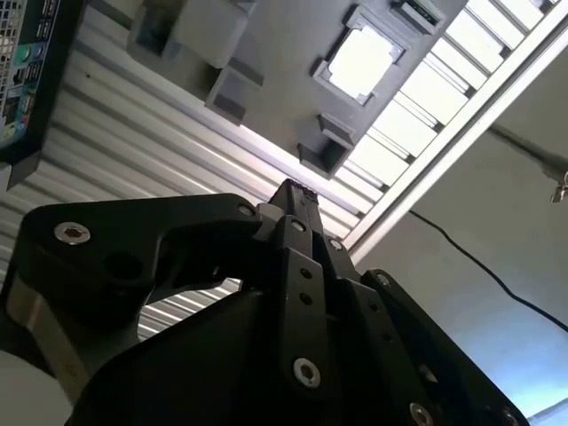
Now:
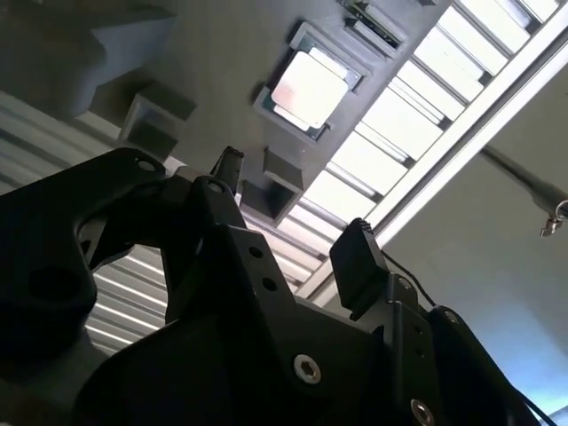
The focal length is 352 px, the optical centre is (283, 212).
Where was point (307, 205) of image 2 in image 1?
[350, 168]
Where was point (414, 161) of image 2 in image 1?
[443, 126]
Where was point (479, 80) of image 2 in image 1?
[500, 53]
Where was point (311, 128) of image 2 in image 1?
[360, 95]
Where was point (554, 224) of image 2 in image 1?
[562, 192]
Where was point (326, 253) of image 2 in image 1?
[363, 211]
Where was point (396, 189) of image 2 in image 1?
[426, 152]
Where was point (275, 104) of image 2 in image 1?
[331, 75]
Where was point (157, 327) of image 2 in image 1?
hidden
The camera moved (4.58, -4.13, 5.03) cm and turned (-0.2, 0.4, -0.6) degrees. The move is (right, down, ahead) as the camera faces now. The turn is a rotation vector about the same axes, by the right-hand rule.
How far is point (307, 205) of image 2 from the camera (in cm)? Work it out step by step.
Match in image 1: (350, 168)
Lens distortion: small
Corrected for the turn = (350, 168) rotated by (0.2, -0.4, 0.6) degrees = (348, 168)
Shift in x = 348 - 307 = 41 px
Pixels from centre = 348 - 283 = 65 px
Depth = (focal length × move right - pixels from centre × move ahead) / shift = (352 × 4.58 - 65 × 5.03) / 41 = (1612.16 - 326.95) / 41 = 1285.21 / 41 = 31.3 cm
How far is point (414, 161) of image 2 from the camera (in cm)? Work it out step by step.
Match in image 1: (443, 126)
Lens distortion: small
Corrected for the turn = (443, 126) rotated by (0.2, -0.4, 0.6) degrees = (441, 127)
Shift in y = 127 - 161 = -34 px
Pixels from centre = 127 - 212 = -85 px
Depth = (focal length × move down - pixels from centre × move ahead) / shift = (352 × (-4.13) - (-85) × 5.03) / (-34) = (-1453.76 - (-427.55)) / (-34) = -1026.21 / (-34) = 30.2 cm
